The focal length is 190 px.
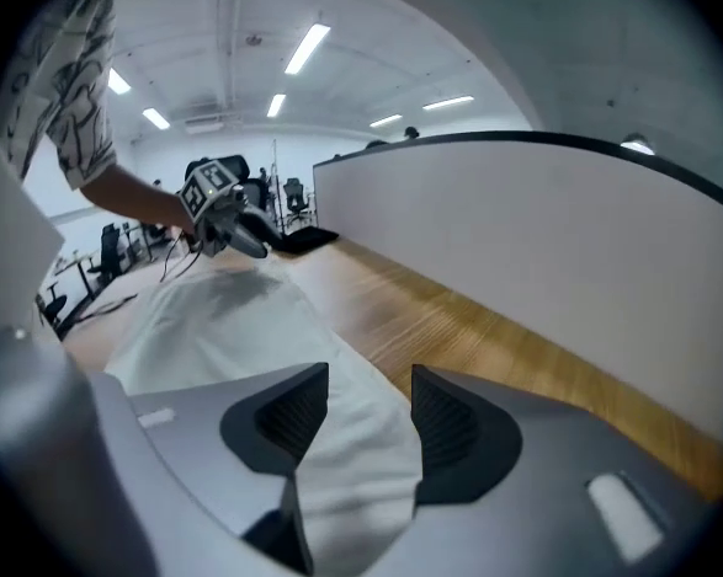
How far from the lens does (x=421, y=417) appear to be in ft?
0.267

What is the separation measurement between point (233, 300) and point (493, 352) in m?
0.369

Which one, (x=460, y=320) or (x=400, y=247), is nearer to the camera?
(x=460, y=320)

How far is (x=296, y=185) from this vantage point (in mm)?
4040

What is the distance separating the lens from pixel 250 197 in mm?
916

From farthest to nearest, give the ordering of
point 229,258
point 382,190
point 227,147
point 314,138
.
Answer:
point 314,138
point 227,147
point 229,258
point 382,190

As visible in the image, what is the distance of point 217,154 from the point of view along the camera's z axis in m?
3.481

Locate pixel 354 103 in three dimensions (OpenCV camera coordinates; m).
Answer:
(-0.299, -5.403, 4.023)

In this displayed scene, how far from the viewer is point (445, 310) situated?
0.257 metres

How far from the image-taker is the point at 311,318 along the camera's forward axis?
0.239 metres

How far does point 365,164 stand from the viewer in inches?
15.15

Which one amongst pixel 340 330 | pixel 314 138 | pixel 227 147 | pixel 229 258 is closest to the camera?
pixel 340 330

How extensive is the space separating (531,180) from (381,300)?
0.855 ft

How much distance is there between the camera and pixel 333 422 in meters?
0.123

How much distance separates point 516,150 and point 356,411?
0.319 metres

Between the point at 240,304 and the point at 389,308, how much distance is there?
225 mm

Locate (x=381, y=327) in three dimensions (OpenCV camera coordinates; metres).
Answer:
(0.025, 0.050, 0.234)

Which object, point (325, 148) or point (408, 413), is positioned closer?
point (408, 413)

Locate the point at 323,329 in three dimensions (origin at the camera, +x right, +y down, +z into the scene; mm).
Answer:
(-46, 49, 223)

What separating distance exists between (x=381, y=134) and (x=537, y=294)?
698.5 centimetres

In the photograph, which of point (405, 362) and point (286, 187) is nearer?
point (405, 362)

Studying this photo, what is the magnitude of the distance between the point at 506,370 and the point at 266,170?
19.552 feet

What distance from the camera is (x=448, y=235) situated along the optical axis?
0.905 feet
